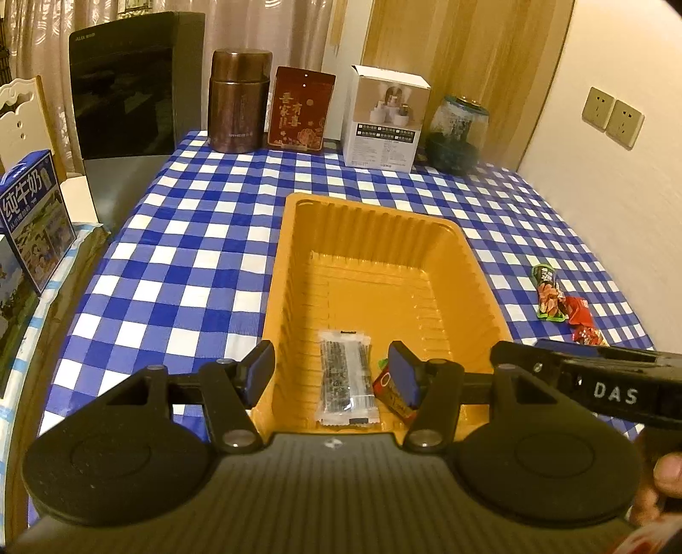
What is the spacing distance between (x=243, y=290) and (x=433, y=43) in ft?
2.095

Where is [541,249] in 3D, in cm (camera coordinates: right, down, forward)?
(39.2, -3.8, 49.8)

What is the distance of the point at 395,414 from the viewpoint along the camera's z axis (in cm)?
24.7

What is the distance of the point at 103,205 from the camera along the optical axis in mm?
774

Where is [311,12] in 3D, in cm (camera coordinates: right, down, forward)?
(-8.7, -113.6, 106.5)

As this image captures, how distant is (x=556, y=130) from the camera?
2.018 ft

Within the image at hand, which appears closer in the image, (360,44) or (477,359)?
(477,359)

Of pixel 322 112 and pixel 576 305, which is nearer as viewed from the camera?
pixel 576 305

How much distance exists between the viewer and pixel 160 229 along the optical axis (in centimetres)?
36.9

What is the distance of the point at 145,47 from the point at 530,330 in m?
0.927

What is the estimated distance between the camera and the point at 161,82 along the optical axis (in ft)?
1.904

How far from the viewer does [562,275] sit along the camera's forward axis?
1.480 feet

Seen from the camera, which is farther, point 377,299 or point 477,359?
point 377,299

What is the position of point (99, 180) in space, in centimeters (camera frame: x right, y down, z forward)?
(-67.4, -25.8, 72.0)

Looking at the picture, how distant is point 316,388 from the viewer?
0.852 feet

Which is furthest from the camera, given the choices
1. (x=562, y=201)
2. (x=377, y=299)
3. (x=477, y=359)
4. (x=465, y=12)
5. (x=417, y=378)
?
(x=562, y=201)

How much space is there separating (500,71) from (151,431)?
0.861 m

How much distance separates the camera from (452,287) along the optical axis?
346 mm

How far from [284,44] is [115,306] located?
4.515ft

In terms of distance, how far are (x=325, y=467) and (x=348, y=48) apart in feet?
2.851

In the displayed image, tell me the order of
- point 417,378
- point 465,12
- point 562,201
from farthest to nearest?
point 562,201
point 465,12
point 417,378

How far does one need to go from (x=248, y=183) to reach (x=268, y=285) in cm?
22.2

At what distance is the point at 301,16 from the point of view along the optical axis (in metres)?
1.071
